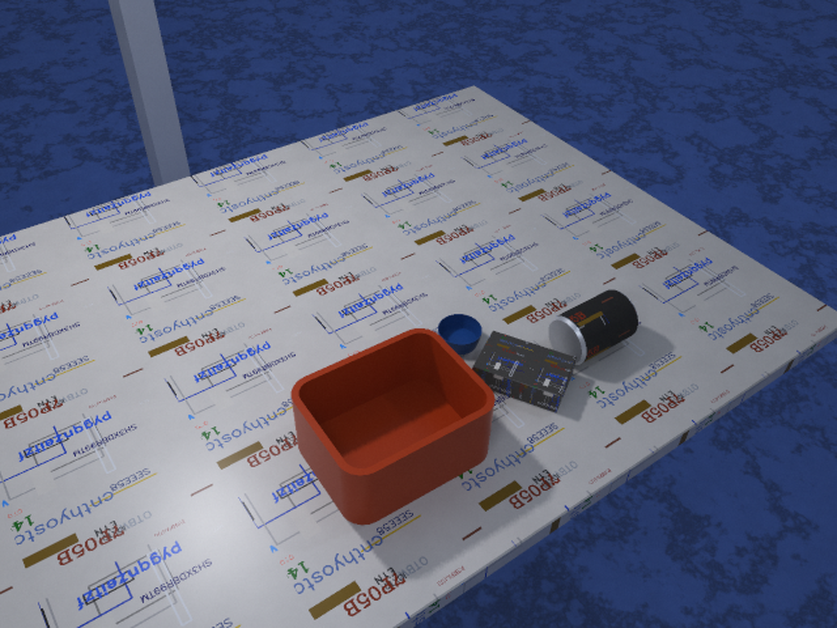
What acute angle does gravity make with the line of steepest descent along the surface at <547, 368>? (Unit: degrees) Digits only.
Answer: 90
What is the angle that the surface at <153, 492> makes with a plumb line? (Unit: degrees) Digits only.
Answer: 90
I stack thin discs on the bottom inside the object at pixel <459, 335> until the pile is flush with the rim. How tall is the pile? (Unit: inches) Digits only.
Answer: 0.9
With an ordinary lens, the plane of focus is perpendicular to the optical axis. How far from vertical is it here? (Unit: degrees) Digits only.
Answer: 43
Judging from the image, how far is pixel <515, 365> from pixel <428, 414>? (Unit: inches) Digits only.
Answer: 5.4
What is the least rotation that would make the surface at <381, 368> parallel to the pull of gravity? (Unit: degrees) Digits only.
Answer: 0
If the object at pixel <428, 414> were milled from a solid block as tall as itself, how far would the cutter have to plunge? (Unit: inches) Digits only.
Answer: 3.5
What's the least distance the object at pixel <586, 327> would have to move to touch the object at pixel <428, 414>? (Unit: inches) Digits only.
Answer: 6.9
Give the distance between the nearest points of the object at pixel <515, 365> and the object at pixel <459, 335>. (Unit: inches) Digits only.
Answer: 0.6
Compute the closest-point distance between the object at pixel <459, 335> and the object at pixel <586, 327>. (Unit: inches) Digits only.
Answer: 3.7
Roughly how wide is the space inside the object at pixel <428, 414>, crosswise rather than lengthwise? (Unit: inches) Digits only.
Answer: 5.8
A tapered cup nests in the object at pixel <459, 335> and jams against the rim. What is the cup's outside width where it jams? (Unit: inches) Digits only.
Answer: 2.4
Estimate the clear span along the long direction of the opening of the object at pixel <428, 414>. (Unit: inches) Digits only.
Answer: 7.5
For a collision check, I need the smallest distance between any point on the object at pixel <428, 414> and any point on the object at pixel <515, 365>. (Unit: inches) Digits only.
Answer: 1.7
